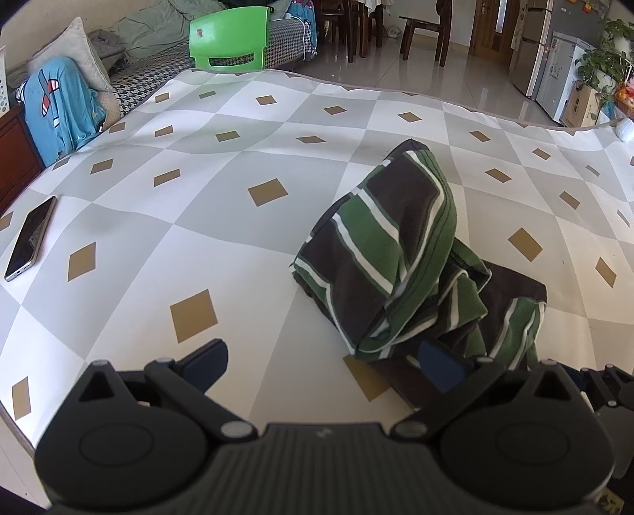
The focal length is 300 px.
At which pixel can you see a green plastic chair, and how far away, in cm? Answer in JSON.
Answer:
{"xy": [230, 40], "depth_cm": 67.7}

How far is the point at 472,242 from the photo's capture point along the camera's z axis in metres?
0.316

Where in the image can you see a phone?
[29, 237]

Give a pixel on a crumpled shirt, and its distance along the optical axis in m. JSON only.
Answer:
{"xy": [396, 258], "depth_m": 0.187}

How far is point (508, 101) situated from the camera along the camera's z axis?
1662 millimetres

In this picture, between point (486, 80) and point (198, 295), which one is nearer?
point (198, 295)

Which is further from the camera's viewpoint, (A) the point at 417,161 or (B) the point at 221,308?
(B) the point at 221,308

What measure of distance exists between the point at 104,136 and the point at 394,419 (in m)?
0.804

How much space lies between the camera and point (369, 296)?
0.636 ft

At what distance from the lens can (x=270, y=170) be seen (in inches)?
15.73

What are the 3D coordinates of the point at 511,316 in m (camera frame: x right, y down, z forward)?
(0.180, 0.041, 0.240)

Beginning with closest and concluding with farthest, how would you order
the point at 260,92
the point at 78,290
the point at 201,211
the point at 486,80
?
the point at 78,290
the point at 201,211
the point at 260,92
the point at 486,80

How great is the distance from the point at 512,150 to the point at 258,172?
55.4cm

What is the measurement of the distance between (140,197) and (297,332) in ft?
0.993

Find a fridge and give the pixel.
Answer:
(534,52)

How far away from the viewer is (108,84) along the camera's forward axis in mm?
475

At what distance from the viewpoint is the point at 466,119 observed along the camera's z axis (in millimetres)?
608

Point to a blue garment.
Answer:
(59, 115)

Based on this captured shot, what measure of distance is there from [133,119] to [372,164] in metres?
0.645

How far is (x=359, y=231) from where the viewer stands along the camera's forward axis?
199 mm

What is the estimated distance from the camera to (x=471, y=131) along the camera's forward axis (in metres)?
0.563

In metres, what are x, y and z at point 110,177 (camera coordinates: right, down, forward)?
(-0.358, -0.161, 0.383)

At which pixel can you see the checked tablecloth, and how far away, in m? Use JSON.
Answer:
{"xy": [197, 221], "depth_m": 0.328}
